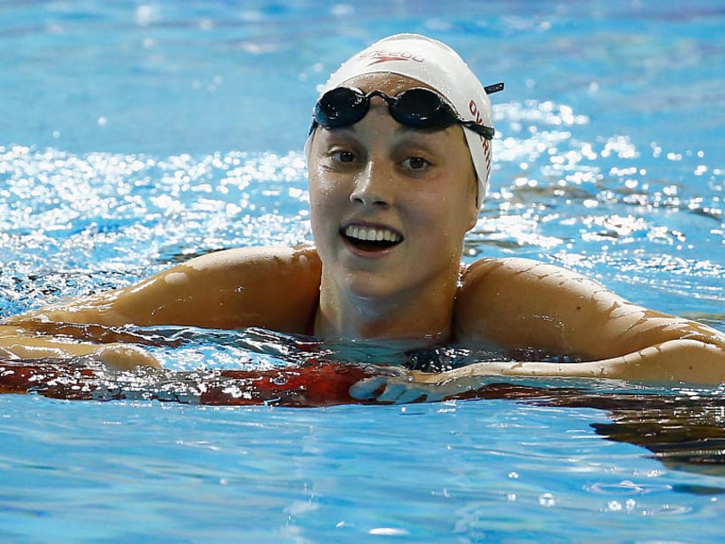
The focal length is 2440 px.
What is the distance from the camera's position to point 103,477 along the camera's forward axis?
16.8ft

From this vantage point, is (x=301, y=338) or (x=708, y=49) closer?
(x=301, y=338)

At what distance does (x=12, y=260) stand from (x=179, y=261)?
2.36 feet

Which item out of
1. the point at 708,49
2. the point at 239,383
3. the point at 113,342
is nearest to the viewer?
the point at 239,383

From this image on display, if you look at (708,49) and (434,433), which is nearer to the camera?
(434,433)

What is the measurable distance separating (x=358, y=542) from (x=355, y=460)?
0.79 meters

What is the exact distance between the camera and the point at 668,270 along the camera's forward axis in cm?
1078

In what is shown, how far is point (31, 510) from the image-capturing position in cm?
474

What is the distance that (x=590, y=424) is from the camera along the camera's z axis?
583 centimetres

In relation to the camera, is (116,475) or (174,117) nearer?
(116,475)

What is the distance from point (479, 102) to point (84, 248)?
13.1 feet

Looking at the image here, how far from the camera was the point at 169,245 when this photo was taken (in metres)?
11.1

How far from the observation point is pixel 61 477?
16.7ft

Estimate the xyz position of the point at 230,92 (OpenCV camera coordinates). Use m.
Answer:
(-1.01, -1.38, 18.65)

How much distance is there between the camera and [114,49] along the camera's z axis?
68.8 ft

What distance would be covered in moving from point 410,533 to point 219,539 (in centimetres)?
37

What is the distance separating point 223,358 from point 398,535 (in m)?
2.47

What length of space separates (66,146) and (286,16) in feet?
27.3

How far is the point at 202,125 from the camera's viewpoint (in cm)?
1668

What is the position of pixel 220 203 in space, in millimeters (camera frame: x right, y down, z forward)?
(-754, -363, 12951)

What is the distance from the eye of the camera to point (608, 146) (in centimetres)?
1546

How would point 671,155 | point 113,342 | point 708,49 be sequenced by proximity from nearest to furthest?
point 113,342
point 671,155
point 708,49

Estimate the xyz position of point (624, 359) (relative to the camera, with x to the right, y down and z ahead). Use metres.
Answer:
(0.66, 0.22, 6.15)
